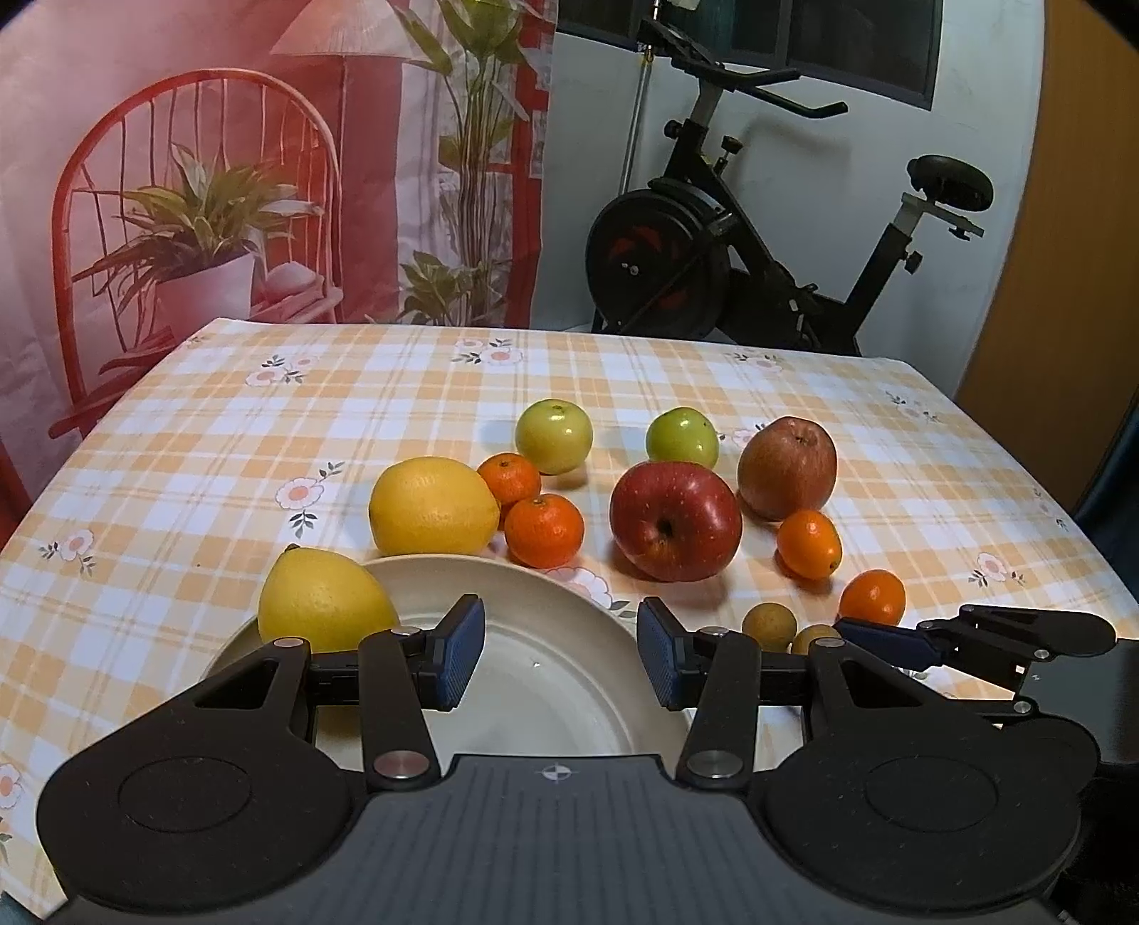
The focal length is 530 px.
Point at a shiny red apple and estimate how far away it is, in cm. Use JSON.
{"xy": [674, 515], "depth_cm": 24.6}
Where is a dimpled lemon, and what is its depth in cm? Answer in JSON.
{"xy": [428, 502], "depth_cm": 23.9}
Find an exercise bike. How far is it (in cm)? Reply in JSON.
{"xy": [658, 265], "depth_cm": 134.8}
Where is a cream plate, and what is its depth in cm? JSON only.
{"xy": [559, 682], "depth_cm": 21.7}
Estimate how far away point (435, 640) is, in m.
0.107
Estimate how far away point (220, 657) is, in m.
0.176
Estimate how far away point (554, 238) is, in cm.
149.5
